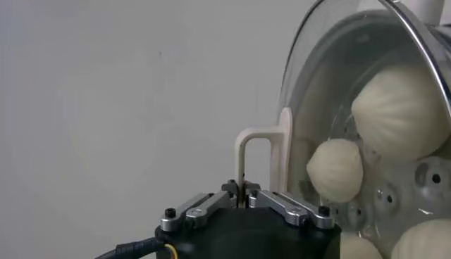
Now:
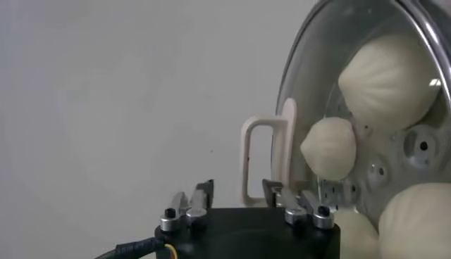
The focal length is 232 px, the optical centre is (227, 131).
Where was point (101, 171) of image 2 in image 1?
[100, 177]
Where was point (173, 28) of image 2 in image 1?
[182, 38]
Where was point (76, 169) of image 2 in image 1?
[74, 173]
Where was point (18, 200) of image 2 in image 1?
[12, 203]
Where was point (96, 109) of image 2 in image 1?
[99, 114]
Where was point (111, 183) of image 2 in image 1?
[110, 189]
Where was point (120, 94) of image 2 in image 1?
[124, 100]
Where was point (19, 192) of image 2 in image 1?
[13, 194]
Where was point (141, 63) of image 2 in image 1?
[148, 71]
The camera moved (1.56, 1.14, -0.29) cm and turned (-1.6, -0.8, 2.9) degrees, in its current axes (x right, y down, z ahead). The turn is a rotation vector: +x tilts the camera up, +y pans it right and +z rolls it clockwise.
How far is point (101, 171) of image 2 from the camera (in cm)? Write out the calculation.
Same point in image 1: (100, 177)
Lens distortion: small
Without the rotation = (100, 177) rotated by (1.6, 0.8, -2.9) degrees = (107, 176)
Parallax in x = 107 - 101 = 6 px, too small to triangulate
Depth by eye ≈ 55.5 cm
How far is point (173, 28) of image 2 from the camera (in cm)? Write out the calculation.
Same point in image 1: (182, 38)
Lens distortion: small
Without the rotation = (182, 38) rotated by (1.6, 0.8, -2.9) degrees = (180, 33)
Parallax in x = 180 - 173 = 7 px, too small to triangulate
Depth by eye ≈ 49.1 cm
